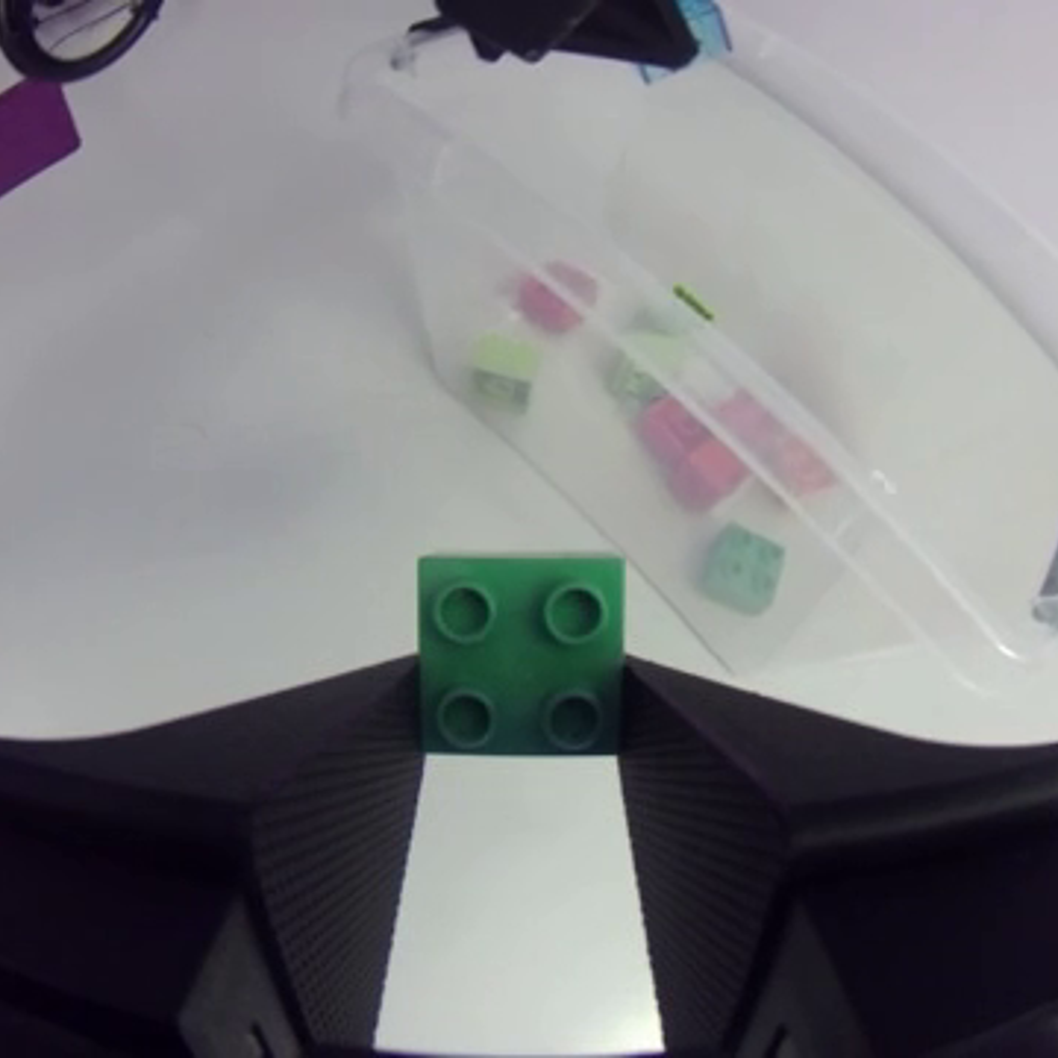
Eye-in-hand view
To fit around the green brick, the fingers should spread 31 millimetres.
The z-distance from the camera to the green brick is 98 millimetres.
